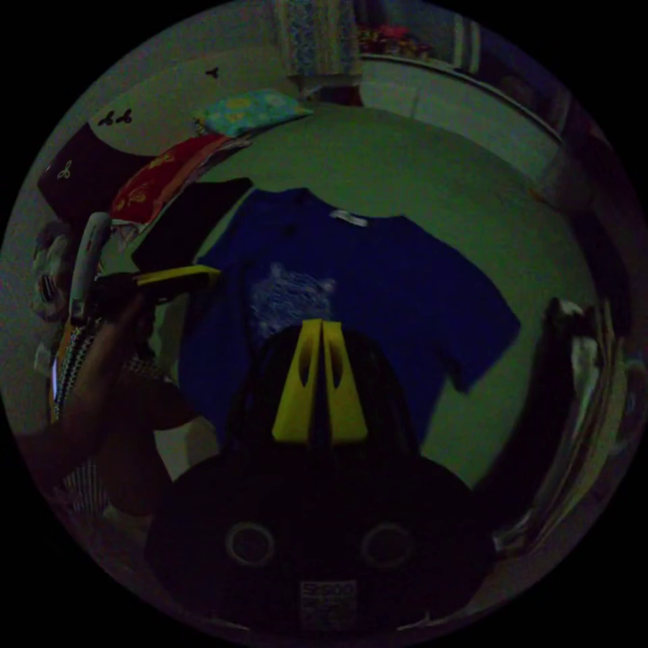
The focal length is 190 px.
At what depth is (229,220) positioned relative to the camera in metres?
0.433

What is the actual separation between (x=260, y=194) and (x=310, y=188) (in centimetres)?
13.9

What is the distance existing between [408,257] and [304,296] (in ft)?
0.726

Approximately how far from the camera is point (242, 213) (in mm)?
415

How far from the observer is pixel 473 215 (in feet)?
1.197

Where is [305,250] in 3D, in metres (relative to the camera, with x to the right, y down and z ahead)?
(-0.039, -0.166, 0.372)

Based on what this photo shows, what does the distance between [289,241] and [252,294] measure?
0.459 feet

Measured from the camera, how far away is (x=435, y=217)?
14.56 inches

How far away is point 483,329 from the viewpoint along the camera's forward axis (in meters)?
0.283

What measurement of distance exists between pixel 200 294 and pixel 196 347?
0.401 feet

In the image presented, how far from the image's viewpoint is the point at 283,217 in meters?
0.402

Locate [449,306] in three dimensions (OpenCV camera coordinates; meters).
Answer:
(0.235, -0.045, 0.307)

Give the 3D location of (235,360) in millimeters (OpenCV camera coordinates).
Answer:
(-161, 55, 318)

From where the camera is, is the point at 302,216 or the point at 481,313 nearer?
the point at 481,313

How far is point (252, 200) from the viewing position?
426 mm

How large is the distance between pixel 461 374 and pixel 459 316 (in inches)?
4.15

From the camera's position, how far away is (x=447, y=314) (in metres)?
0.304

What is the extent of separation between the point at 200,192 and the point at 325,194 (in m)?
0.461

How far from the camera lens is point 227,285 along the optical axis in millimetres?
360
